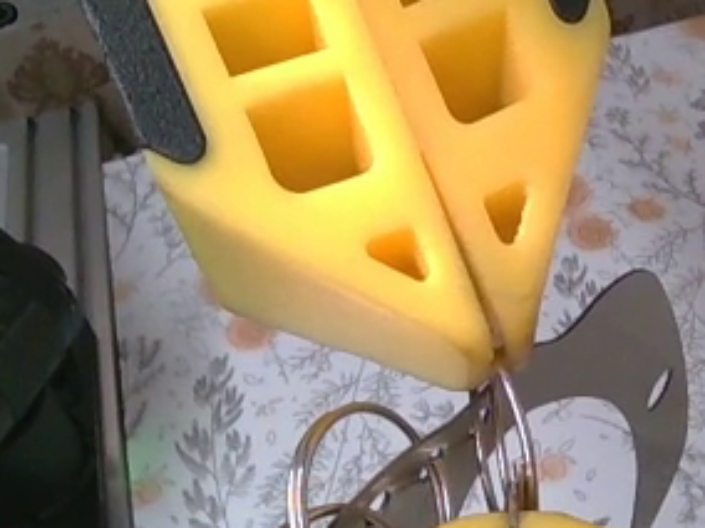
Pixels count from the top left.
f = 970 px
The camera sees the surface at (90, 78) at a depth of 717 millimetres.
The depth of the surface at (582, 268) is 547 millimetres.
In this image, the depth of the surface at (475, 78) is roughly 106 millimetres.
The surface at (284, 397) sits 518 millimetres from the camera.
